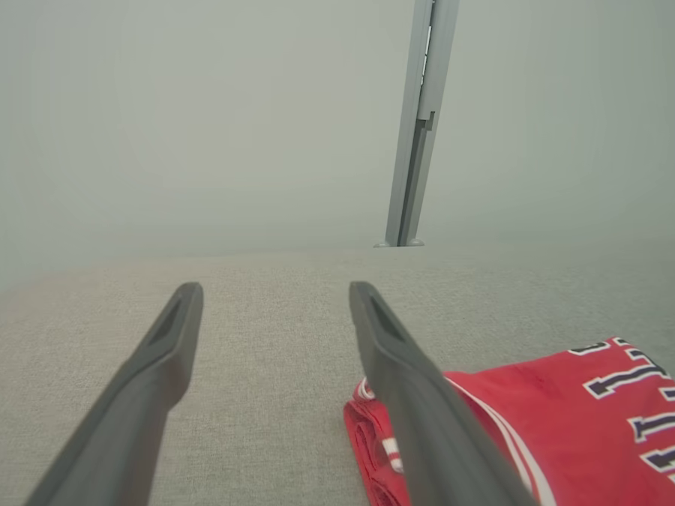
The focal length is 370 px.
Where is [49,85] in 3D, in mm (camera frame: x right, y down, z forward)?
(-490, -291, 563)

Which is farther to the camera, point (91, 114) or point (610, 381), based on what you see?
point (91, 114)

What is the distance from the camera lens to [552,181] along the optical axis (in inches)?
32.49

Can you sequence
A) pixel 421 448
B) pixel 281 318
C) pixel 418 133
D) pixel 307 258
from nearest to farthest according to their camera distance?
pixel 421 448, pixel 281 318, pixel 307 258, pixel 418 133

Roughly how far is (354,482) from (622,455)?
0.139m

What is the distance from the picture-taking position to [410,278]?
0.418 metres

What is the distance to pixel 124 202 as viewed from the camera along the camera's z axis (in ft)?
2.197

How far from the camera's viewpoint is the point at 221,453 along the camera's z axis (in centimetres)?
21.4

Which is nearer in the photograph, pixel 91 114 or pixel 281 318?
pixel 281 318

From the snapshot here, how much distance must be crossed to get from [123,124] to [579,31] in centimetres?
83.0

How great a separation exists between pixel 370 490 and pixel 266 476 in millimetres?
59

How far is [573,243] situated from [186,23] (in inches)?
26.40

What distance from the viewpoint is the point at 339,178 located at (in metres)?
0.739

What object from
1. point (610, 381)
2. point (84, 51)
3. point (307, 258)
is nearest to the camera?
point (610, 381)

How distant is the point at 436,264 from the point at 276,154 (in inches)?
15.41

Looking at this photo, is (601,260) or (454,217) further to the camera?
(454,217)

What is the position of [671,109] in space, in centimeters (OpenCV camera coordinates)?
(65.8, -28.3, 79.7)

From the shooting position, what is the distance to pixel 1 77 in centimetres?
53.9

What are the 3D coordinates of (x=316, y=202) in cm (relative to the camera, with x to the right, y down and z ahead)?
(-4.2, -10.2, 75.1)

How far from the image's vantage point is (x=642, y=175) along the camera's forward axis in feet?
2.790

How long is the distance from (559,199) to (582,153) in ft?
0.325

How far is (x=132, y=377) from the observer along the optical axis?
6.4 cm

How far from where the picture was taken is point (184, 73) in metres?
0.604
